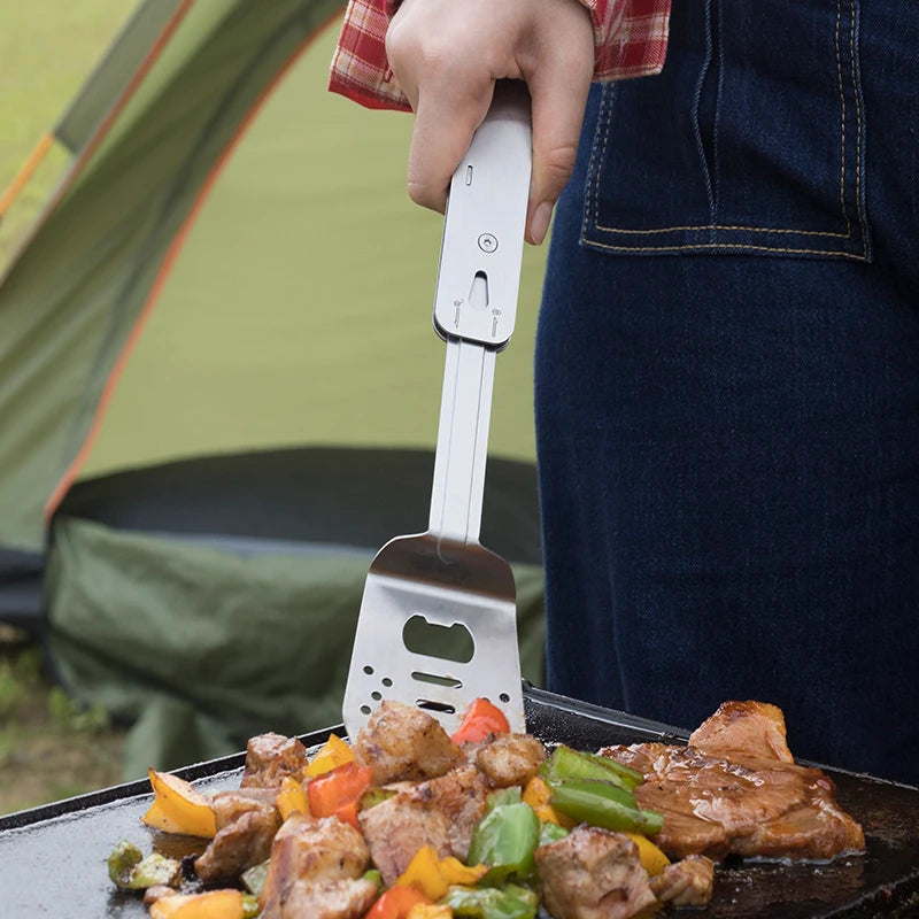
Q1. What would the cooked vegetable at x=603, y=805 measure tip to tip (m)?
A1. 0.049 m

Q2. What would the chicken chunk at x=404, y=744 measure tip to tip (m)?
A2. 0.047 m

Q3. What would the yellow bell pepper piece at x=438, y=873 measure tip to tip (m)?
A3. 0.036 m

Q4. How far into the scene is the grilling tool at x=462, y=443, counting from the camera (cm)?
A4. 91.1 cm

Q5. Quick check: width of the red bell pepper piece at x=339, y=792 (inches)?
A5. 1.0 in

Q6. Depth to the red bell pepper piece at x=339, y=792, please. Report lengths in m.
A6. 0.874 m

